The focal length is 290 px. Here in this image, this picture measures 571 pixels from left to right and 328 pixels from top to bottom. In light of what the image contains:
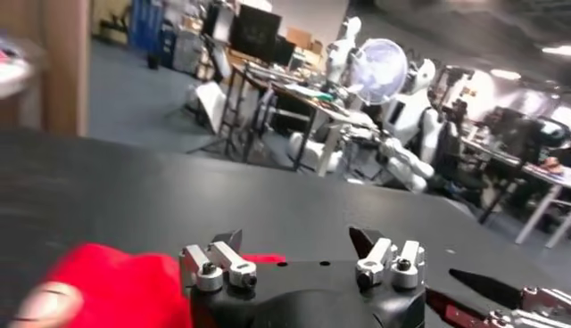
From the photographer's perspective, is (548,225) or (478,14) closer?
(548,225)

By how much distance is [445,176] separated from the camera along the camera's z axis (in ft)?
8.900

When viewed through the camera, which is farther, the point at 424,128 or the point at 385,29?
the point at 385,29

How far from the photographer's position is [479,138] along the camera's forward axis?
3569 mm

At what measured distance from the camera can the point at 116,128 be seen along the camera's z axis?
8.350 ft

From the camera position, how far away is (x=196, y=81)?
18.137 feet

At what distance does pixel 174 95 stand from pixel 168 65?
2.266 metres

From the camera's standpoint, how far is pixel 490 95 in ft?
17.929

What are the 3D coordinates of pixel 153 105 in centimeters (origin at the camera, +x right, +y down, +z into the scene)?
(-155.2, -69.4, 341.1)

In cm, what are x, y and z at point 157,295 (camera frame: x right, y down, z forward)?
(-11.0, 11.1, 24.9)

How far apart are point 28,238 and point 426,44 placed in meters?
6.912

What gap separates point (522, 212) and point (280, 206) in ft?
14.309

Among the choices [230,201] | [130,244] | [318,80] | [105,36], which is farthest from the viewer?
[105,36]

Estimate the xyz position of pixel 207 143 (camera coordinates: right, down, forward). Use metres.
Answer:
(-0.771, -0.208, 2.882)

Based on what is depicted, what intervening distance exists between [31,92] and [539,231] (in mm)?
4529

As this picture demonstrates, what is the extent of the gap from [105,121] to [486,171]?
3.833m

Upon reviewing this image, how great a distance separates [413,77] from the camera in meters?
1.939

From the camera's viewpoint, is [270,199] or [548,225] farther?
[548,225]

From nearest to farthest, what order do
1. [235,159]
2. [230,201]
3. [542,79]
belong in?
[230,201] < [235,159] < [542,79]

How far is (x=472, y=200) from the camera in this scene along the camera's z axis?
10.130 feet

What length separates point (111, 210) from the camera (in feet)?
1.206

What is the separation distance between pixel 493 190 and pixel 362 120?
2297 millimetres

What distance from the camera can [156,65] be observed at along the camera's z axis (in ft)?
17.816
